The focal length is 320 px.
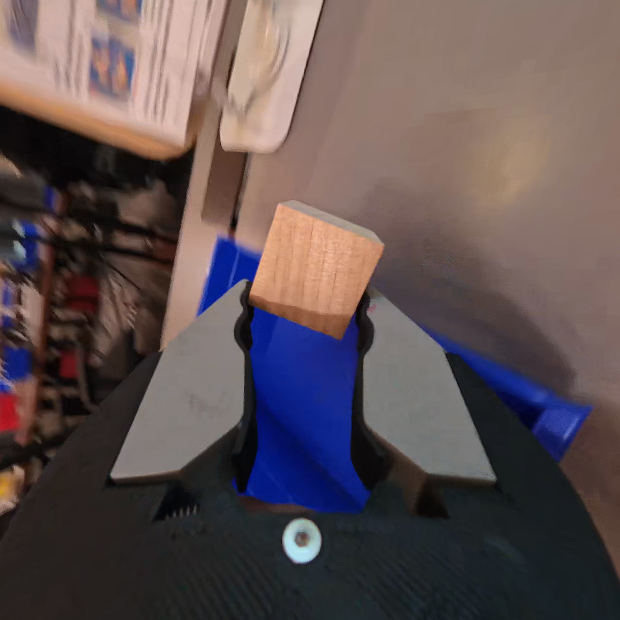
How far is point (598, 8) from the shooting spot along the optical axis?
8.13 inches

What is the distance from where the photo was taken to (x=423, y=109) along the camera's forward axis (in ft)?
0.93

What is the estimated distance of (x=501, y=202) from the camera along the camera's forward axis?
0.24 metres

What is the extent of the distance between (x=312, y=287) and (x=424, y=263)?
0.19 metres

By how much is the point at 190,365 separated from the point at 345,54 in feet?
1.27

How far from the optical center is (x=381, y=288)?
0.995 ft

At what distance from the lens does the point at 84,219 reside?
1982 mm

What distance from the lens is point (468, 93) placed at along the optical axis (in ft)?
0.84

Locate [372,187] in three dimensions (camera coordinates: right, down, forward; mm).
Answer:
(60, -118, 314)

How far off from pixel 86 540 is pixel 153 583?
0.02 meters

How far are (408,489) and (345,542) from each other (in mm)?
21

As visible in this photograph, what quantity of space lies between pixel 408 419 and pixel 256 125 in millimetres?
466

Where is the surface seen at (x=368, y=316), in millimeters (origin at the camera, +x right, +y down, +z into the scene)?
(20, 2, 109)

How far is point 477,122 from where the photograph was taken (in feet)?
0.82

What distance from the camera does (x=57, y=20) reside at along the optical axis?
252 mm

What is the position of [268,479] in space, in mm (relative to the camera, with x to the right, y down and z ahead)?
(-41, 166, 313)

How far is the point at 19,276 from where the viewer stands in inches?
80.92

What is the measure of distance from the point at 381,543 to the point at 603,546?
37 mm
